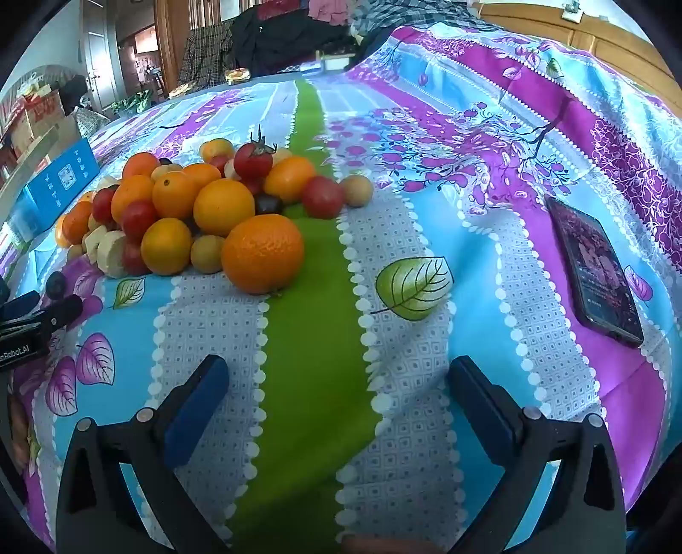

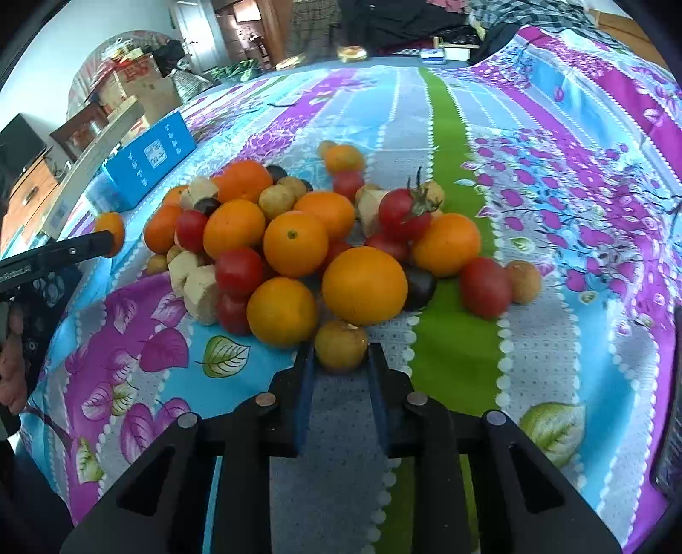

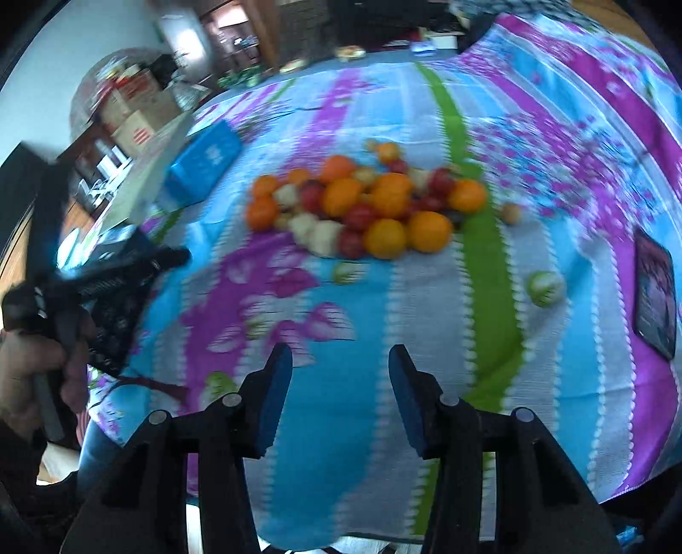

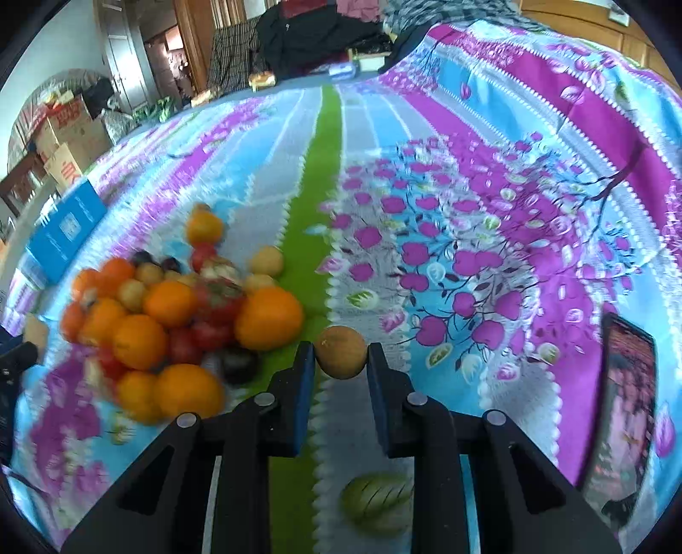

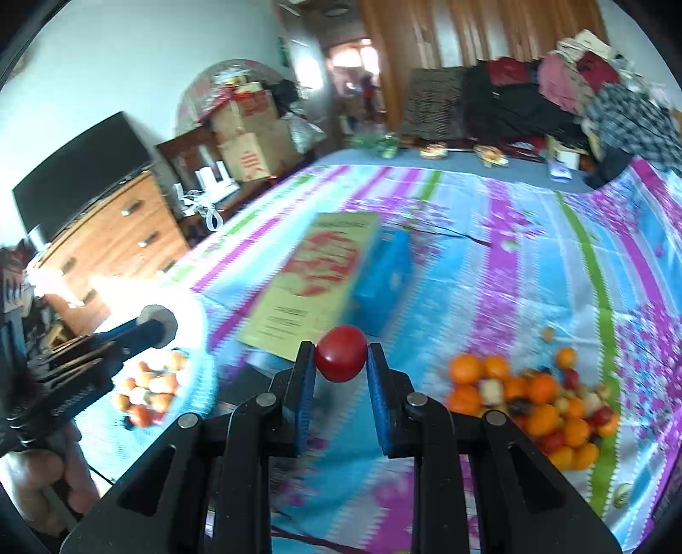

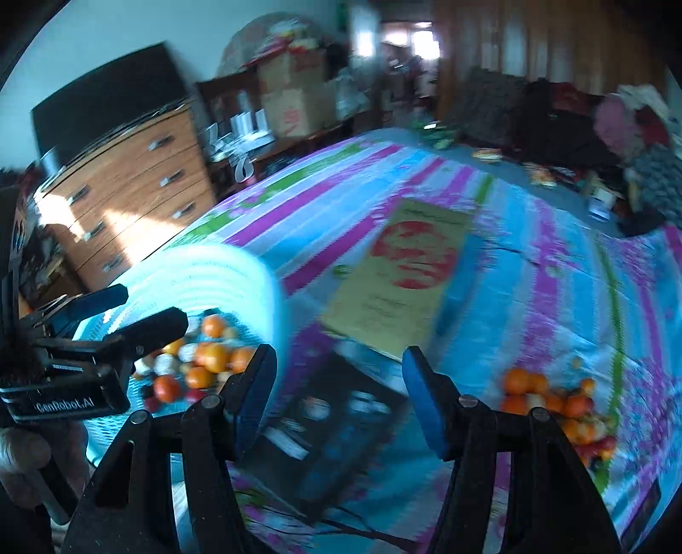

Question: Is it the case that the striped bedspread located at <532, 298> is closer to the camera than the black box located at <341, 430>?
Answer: No.

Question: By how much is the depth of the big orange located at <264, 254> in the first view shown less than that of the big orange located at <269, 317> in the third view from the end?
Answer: 2.4 cm.

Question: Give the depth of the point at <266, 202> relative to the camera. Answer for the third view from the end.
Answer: Approximately 24.4 cm.

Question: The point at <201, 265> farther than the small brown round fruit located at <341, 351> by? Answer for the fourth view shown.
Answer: Approximately 6.8 cm.

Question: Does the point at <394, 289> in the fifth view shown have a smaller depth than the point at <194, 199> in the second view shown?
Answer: No.

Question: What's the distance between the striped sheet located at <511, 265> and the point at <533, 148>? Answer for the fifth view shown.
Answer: Approximately 121.5 cm.

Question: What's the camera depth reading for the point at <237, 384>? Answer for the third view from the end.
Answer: Approximately 13.4 cm.

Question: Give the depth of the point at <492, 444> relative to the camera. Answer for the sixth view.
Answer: Approximately 5.4 cm.

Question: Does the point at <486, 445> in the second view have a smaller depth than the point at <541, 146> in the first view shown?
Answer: Yes.

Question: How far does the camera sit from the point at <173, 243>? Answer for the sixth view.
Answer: Approximately 54.0 cm.

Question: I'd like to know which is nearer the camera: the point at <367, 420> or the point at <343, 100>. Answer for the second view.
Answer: The point at <367, 420>.

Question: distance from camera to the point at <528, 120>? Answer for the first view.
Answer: Approximately 27.6 cm.

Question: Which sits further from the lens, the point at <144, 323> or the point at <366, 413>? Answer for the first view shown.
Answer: The point at <144, 323>.

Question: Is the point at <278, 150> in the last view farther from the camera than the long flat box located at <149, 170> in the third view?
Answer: Yes.

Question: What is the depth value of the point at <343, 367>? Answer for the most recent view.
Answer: Approximately 25.2 cm.

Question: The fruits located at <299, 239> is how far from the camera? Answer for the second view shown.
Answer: Approximately 11.7 cm.

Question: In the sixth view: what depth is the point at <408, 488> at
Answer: Approximately 21.8 cm.

